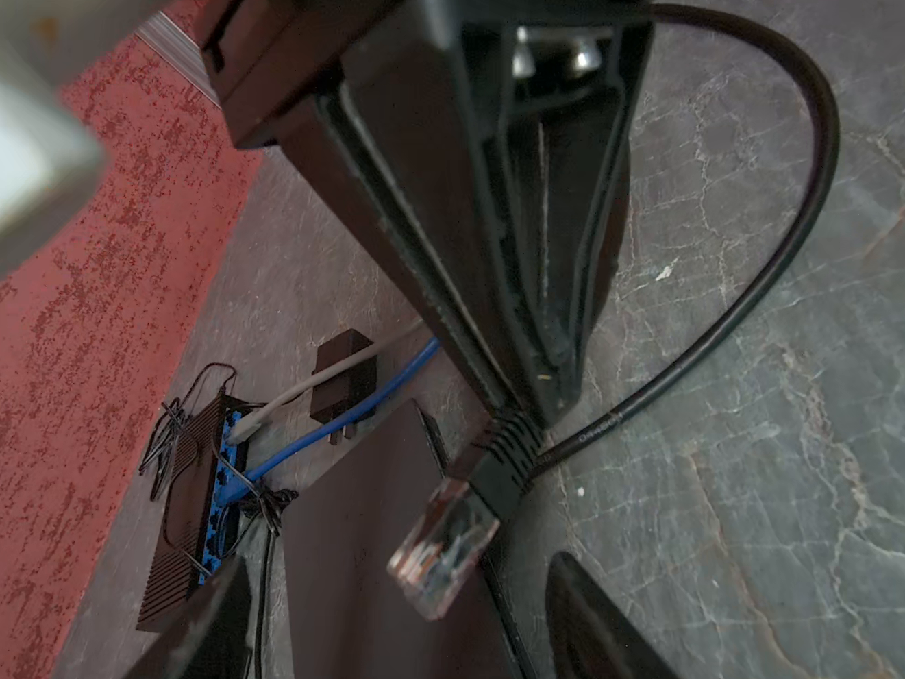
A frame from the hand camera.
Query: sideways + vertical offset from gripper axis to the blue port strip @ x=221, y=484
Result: Aligning the claw with the blue port strip @ x=221, y=484 in the end effector's frame takes 12.4cm to the left and 16.6cm down.
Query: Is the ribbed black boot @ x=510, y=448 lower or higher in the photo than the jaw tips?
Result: In the photo, the ribbed black boot @ x=510, y=448 appears higher than the jaw tips.
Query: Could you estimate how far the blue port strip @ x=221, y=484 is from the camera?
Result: Looking through the camera, the blue port strip @ x=221, y=484 is about 33.7cm away.
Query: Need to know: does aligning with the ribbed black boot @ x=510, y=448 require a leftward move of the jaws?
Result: no
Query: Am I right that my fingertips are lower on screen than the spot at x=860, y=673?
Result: No.
